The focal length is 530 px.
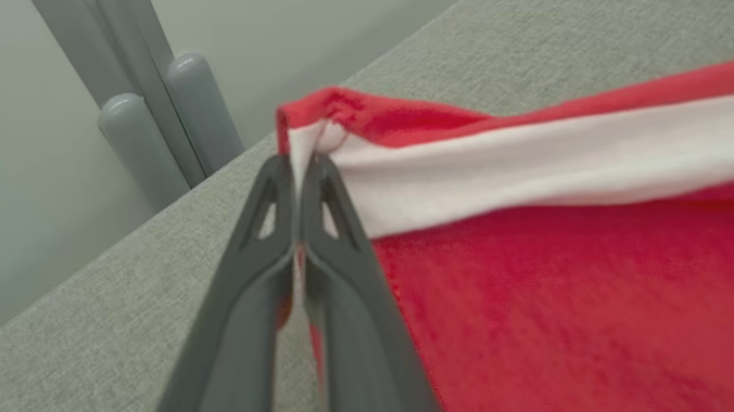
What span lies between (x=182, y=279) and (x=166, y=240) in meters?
0.02

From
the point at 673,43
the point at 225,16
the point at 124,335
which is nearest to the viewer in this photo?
the point at 124,335

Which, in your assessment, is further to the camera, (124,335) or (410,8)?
(410,8)

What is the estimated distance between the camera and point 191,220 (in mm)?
186

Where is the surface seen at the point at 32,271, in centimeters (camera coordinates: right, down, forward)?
(-27.6, 5.7, 41.0)

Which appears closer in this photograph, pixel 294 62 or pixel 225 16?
pixel 225 16

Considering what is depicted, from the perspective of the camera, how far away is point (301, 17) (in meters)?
0.45

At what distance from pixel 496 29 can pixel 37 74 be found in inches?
11.57

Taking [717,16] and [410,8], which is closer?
[717,16]

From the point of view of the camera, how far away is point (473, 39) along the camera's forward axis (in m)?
0.23

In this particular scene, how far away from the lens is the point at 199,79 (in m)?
0.41

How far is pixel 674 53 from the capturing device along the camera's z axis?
0.675ft

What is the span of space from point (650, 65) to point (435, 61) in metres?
0.08

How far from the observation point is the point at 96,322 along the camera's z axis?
15.9 cm

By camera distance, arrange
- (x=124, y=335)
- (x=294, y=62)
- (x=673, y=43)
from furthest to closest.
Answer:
1. (x=294, y=62)
2. (x=673, y=43)
3. (x=124, y=335)

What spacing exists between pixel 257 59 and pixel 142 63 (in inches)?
4.27

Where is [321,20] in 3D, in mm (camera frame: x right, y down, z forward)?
(-39, -173, 472)

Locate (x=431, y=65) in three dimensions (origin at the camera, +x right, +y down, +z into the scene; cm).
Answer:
(2.8, -6.0, 22.3)

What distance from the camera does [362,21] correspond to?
508mm

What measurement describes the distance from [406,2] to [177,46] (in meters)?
0.26

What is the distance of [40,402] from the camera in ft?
0.47

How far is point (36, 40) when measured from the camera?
0.31 m

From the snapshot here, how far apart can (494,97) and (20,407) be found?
0.611 ft
